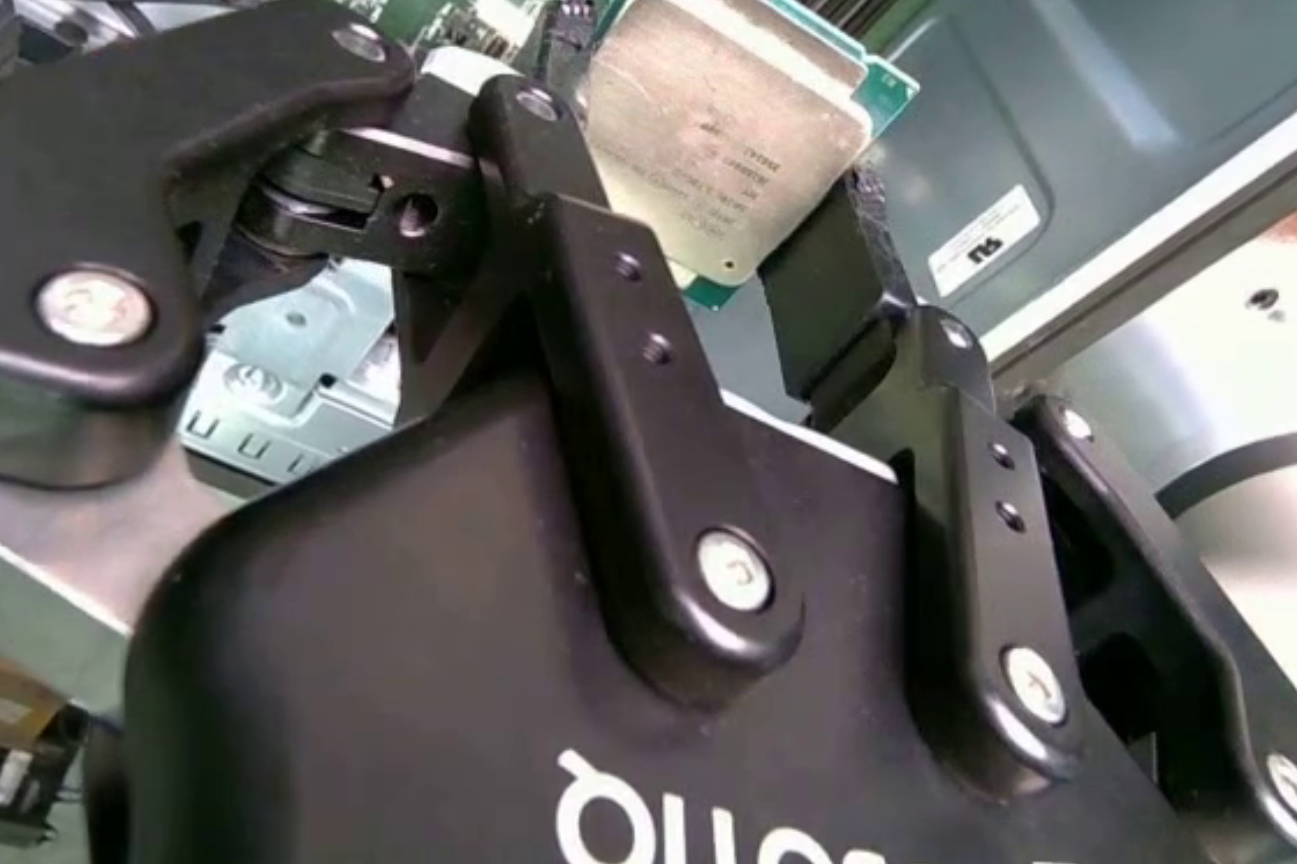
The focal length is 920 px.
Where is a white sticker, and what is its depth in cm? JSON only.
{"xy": [960, 260], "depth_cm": 23.1}
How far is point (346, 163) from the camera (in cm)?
10.4
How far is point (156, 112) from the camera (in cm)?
7.9
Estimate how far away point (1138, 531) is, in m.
0.11
